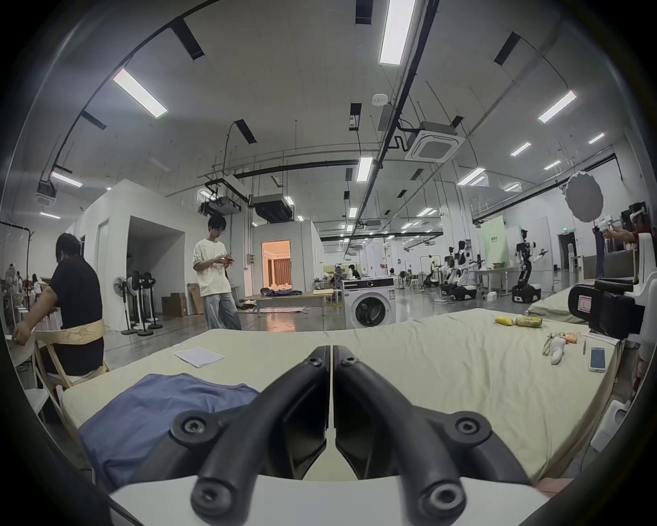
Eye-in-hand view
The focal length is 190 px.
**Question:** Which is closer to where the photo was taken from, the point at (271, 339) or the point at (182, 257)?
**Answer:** point at (271, 339)

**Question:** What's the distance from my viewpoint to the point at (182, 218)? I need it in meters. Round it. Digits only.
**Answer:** 4.4

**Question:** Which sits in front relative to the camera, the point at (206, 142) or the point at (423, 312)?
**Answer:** point at (423, 312)

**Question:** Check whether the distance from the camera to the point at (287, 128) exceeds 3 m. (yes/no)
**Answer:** Yes.

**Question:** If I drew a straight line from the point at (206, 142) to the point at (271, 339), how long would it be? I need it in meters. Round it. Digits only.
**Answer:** 6.7

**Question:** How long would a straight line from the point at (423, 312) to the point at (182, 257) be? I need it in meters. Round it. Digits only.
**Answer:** 6.4

